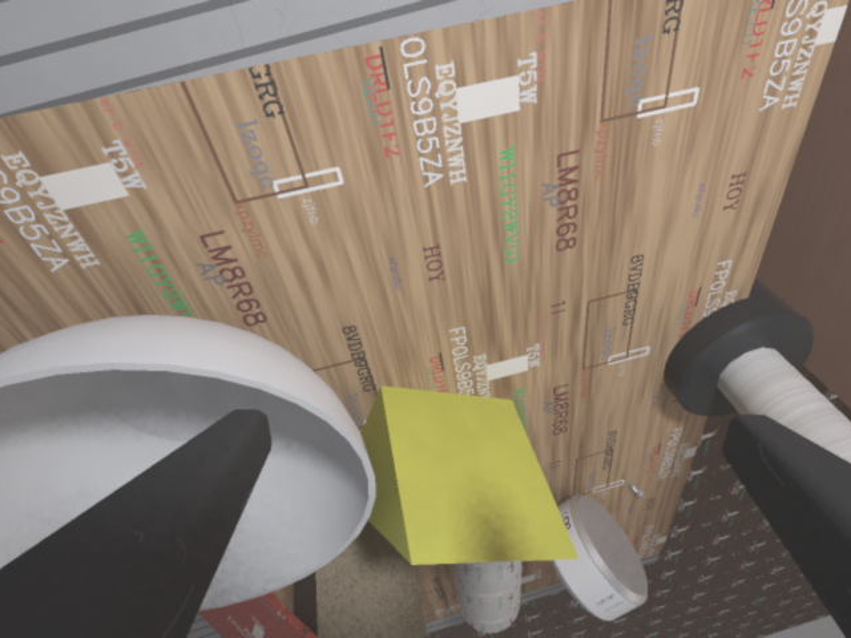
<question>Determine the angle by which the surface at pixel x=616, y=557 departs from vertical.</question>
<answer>Roughly 0 deg</answer>
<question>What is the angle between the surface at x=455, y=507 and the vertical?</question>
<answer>Roughly 0 deg</answer>
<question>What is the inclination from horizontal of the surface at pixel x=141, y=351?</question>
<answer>Roughly 81 deg</answer>
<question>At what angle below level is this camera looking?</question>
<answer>Roughly 49 deg</answer>
